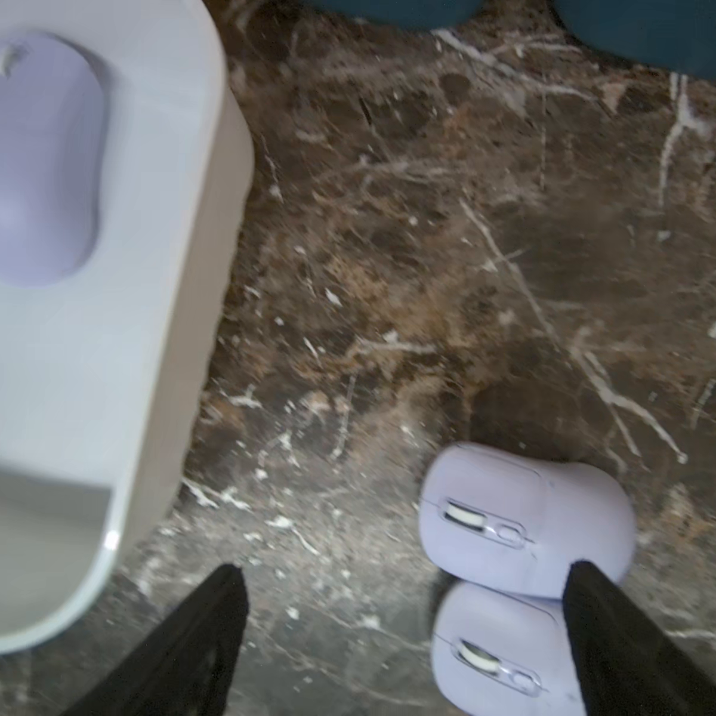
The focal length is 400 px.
A hand reaching in from which edge of the photo is more likely to knock the lavender wireless mouse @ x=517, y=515, left or right?
[1] right [2] left
Answer: [1]
To get the lavender wireless mouse more centred, should the arm rotate the camera a bit left?
[1] no [2] yes
Answer: [1]
